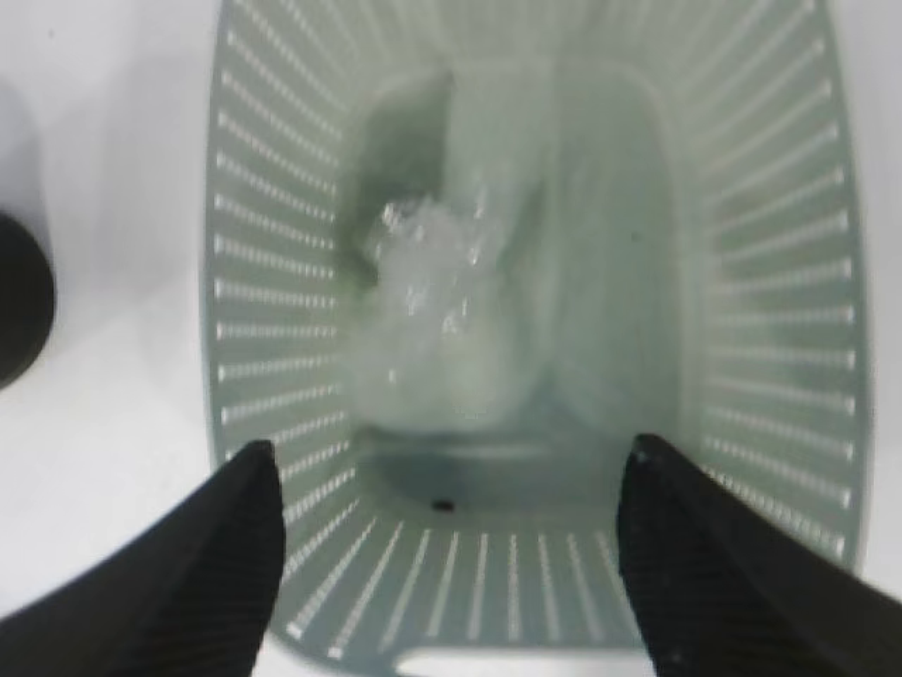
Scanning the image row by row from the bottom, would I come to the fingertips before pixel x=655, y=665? no
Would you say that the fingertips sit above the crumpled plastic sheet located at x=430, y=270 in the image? no
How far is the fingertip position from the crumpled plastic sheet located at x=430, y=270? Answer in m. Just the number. 0.138
